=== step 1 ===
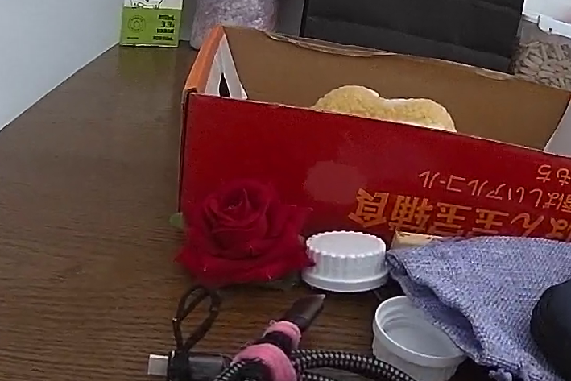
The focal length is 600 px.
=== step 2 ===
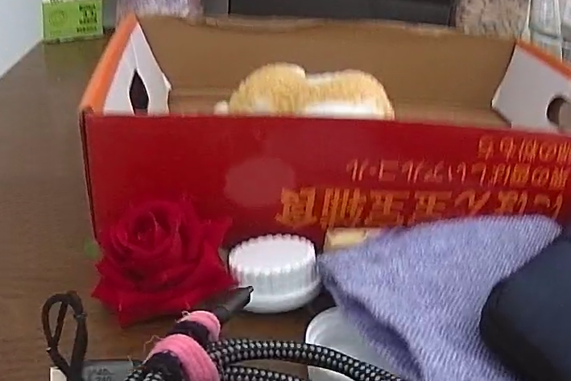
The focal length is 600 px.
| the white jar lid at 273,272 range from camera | 0.242 m. |
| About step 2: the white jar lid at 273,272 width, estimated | 0.033 m. |
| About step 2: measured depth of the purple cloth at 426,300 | 0.228 m. |
